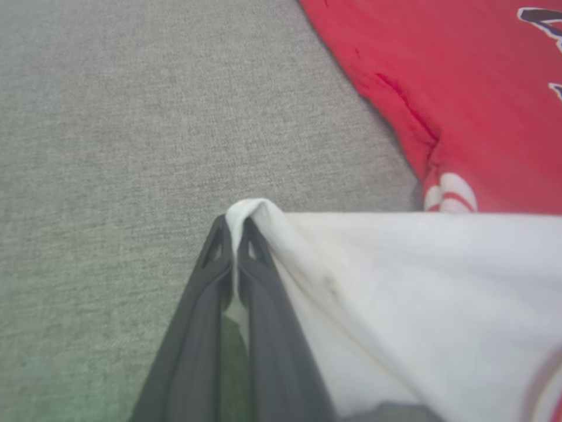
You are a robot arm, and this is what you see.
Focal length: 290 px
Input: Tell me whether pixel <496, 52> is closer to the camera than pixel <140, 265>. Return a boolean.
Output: false
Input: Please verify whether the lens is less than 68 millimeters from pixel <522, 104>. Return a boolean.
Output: false
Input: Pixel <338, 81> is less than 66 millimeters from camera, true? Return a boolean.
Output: false
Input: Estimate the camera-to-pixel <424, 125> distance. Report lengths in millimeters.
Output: 128 millimeters
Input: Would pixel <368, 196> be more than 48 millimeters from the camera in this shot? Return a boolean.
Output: true
